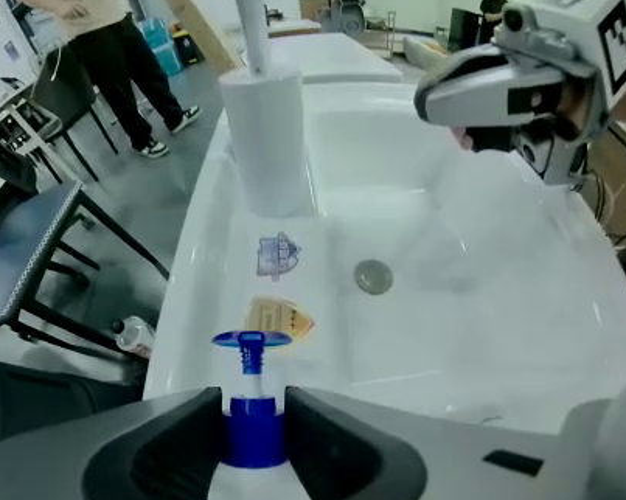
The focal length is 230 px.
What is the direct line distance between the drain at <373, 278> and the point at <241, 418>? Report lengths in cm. approx. 30.3 centimeters
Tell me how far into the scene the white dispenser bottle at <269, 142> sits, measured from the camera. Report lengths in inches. approx. 6.0 inches
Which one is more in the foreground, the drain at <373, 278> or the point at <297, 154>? the point at <297, 154>
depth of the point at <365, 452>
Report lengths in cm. approx. 5.5 centimeters
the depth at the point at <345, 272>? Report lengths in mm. approx. 366 millimeters
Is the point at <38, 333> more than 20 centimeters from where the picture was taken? yes
